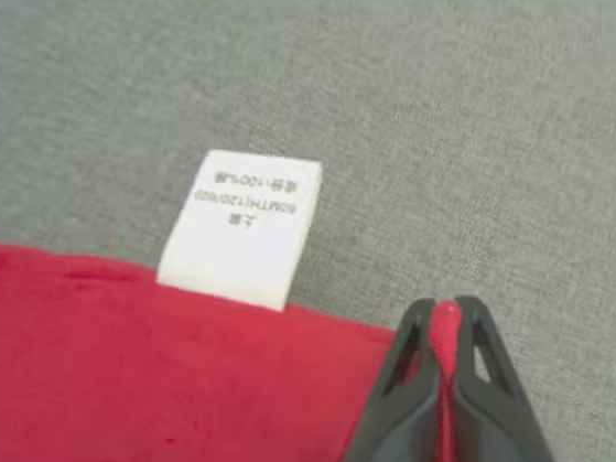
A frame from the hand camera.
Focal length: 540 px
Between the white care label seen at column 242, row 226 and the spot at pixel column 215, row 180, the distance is 0.013 m.
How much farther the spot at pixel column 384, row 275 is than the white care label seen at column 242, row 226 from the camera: 0.047 m.
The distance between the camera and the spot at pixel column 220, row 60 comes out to 0.199 m.
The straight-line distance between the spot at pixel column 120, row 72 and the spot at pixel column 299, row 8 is 0.066 m.
